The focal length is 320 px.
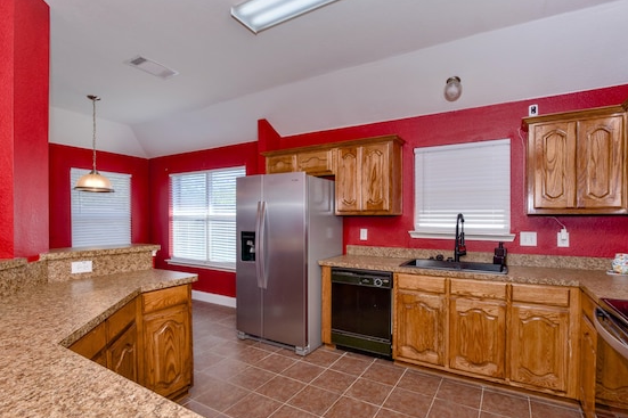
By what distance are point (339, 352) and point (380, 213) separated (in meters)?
1.44

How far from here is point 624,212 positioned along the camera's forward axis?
220cm

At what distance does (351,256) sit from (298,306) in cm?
81

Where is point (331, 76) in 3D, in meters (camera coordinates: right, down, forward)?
(0.18, -1.33, 3.32)

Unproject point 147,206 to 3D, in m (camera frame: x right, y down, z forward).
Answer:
(-2.93, -0.03, 5.90)

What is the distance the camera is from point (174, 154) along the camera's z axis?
5.57 meters

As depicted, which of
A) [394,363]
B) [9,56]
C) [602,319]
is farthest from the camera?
[394,363]

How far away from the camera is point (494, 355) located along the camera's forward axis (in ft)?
7.87

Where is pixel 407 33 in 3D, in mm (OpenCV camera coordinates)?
(729, -1357, 2530)

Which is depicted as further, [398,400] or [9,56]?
[398,400]

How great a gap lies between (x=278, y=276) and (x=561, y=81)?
3047mm

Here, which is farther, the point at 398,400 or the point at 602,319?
the point at 398,400

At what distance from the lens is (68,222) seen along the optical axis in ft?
16.0

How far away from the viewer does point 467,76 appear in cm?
287

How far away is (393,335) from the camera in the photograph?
284cm

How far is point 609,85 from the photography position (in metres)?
2.56

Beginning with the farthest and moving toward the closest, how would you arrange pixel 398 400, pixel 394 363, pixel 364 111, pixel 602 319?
pixel 364 111
pixel 394 363
pixel 398 400
pixel 602 319

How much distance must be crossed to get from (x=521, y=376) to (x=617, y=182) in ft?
5.11

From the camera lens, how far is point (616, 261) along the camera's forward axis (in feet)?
7.64

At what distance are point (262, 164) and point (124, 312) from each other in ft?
8.63

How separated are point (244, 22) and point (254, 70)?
906mm

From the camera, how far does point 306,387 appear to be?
2520 mm

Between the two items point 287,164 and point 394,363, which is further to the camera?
point 287,164
